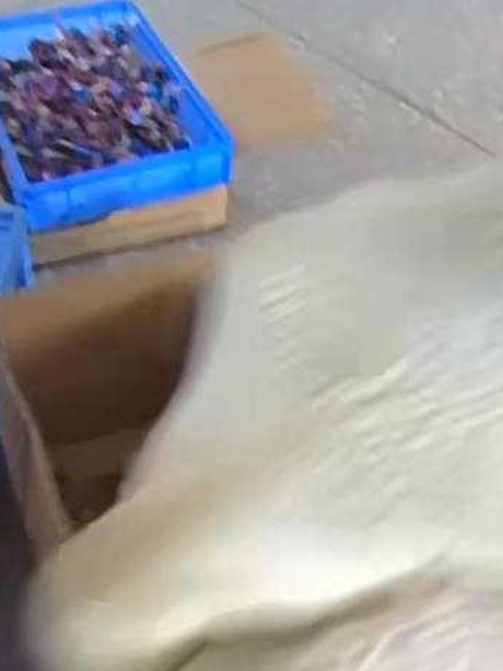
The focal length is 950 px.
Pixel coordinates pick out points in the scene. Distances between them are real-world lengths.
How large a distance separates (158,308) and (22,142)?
0.448 meters

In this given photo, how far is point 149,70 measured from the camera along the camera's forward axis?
4.434ft

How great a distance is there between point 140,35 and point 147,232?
302 mm

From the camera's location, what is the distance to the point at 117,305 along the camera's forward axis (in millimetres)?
966

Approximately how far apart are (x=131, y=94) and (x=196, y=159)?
0.177 metres

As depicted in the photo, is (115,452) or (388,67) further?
(388,67)

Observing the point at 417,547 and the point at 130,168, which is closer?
the point at 417,547

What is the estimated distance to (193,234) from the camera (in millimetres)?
1389

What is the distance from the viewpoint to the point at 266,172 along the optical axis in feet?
5.146

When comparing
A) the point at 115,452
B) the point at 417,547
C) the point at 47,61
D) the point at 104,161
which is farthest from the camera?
the point at 47,61

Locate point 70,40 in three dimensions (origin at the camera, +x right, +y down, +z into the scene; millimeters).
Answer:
(-268, -437, 1422)

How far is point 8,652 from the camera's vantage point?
0.990 m

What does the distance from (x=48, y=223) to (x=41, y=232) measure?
42 mm

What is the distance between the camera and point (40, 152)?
1.270 meters

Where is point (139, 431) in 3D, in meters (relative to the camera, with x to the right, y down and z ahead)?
(-0.139, 0.118, 1.176)

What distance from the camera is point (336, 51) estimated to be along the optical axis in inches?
69.89

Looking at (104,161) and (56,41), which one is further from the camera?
(56,41)

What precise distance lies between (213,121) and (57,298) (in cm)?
41.4

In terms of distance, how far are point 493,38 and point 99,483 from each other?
1117 millimetres

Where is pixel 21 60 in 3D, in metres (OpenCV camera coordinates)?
(-0.338, -0.402, 1.405)

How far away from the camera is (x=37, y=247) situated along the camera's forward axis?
1337 millimetres

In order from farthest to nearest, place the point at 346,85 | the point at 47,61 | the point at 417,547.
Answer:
the point at 346,85
the point at 47,61
the point at 417,547

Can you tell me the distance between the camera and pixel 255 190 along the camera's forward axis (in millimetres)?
1591
